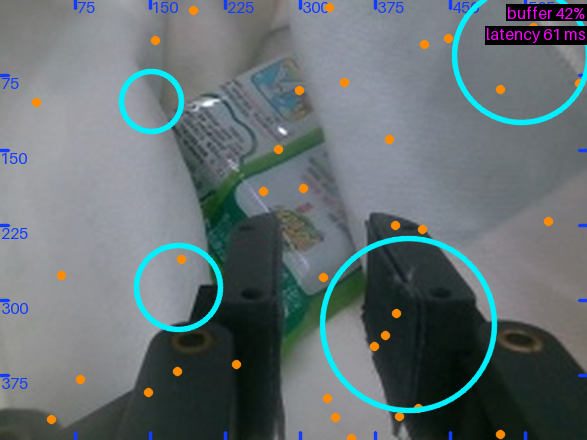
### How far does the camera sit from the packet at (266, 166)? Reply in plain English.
About 18 centimeters.

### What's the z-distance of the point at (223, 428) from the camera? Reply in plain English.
About 5 centimeters.

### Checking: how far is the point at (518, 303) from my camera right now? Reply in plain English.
The camera is 13 centimeters from the point at (518, 303).

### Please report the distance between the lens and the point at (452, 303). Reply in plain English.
Roughly 7 centimeters from the viewpoint.

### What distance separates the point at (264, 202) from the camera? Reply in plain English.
Depth: 17 centimeters.

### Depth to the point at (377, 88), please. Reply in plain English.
The depth is 15 centimeters.

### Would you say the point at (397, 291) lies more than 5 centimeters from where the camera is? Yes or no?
Yes.

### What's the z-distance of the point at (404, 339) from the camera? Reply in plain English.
I'd say 8 centimeters.

